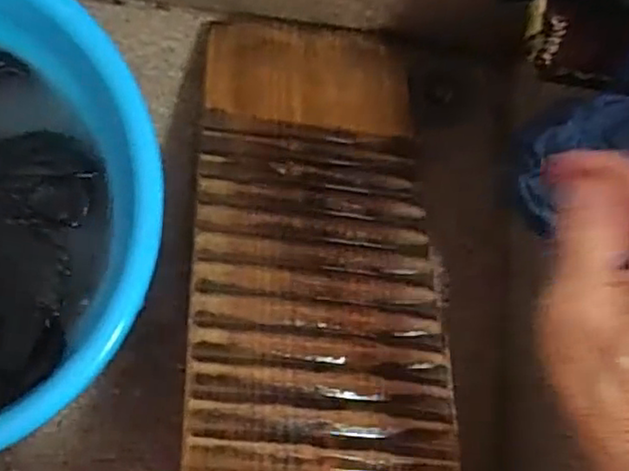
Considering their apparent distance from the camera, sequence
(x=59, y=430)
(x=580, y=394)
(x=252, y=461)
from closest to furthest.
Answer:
(x=580, y=394) → (x=252, y=461) → (x=59, y=430)

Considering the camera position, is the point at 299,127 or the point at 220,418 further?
the point at 299,127

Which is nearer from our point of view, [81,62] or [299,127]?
[81,62]

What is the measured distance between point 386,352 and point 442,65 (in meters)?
0.278

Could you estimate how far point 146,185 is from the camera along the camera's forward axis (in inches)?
16.87

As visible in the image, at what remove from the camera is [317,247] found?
0.472 meters

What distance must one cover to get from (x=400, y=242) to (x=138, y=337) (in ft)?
0.729

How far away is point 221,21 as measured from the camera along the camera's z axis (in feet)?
1.862

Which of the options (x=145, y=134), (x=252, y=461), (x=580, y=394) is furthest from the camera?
(x=145, y=134)

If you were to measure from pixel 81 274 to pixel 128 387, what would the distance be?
115mm

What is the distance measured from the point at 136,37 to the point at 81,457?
35.4 centimetres

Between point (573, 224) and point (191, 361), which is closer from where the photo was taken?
point (573, 224)

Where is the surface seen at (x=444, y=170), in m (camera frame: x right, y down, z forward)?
(0.113, -0.056, 0.622)

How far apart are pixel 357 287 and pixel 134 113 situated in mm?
192

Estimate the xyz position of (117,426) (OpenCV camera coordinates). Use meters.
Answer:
(-0.162, 0.157, 0.511)

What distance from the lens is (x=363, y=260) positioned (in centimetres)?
47.7

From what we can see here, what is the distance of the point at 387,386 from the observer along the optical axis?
1.426 feet

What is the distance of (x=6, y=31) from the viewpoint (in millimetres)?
454

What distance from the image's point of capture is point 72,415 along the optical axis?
496 mm

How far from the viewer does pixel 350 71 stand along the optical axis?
57.5 centimetres

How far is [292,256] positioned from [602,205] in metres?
0.223

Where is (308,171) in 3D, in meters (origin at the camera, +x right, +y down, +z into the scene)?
(-0.008, -0.047, 0.507)

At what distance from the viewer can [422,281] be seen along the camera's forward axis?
480 millimetres
